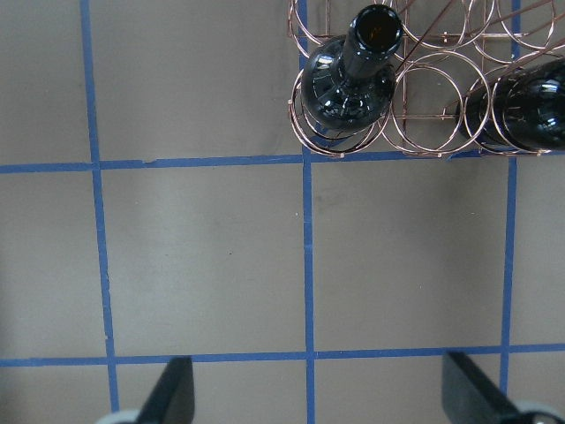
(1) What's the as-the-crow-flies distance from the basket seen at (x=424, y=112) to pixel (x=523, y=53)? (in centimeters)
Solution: around 12.7 cm
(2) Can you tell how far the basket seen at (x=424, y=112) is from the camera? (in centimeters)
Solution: around 46.3 cm
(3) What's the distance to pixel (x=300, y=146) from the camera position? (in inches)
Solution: around 18.4 in
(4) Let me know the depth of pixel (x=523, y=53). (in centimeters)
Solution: around 45.4 cm
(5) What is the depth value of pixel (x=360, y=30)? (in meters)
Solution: around 0.212 m
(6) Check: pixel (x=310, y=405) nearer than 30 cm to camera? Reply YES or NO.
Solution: NO
